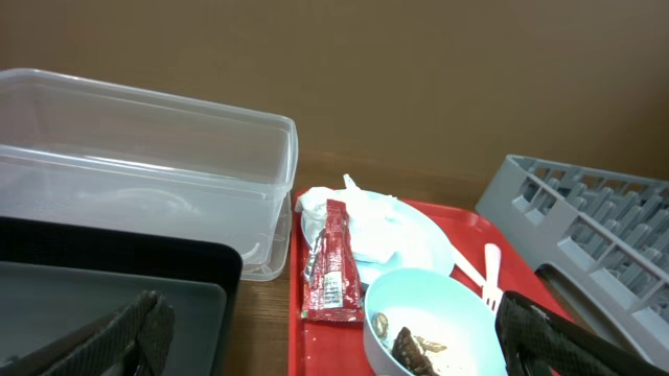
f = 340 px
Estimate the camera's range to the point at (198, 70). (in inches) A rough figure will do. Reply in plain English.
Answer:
The depth of the point at (198, 70) is 21 in.
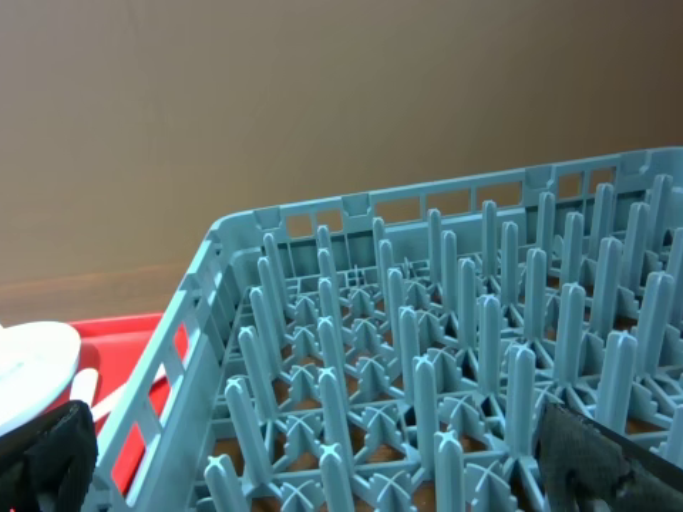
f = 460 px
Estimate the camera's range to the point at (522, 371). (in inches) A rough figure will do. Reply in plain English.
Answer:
The depth of the point at (522, 371) is 10 in.
